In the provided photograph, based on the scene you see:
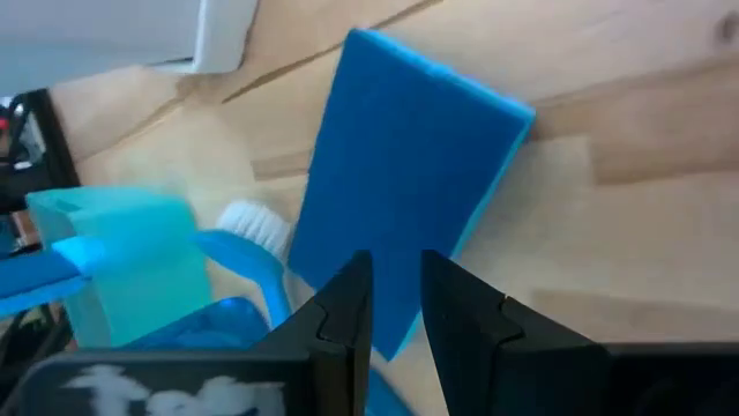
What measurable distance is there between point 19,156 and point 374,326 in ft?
1.733

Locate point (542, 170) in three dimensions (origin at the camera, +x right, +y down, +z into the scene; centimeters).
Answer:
(4.8, -0.9, 10.2)

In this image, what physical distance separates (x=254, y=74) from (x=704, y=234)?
0.173 metres

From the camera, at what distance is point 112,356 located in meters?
0.035

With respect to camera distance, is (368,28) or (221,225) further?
(221,225)

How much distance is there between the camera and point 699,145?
3.12 inches

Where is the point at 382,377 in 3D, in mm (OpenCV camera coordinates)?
(7, 80, 175)

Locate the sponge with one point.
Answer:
[403, 184]

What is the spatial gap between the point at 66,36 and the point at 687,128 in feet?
0.556

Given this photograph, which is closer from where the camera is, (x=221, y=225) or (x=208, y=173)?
(x=221, y=225)

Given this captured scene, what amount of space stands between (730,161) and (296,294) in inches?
7.05

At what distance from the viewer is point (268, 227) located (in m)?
0.181

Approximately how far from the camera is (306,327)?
6.4 cm

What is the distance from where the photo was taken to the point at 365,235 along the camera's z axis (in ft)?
0.437

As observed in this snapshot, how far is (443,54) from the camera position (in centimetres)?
11.2

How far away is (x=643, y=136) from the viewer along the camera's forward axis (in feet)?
0.279

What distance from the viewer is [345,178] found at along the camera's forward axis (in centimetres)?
13.2

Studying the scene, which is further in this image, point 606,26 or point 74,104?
point 74,104
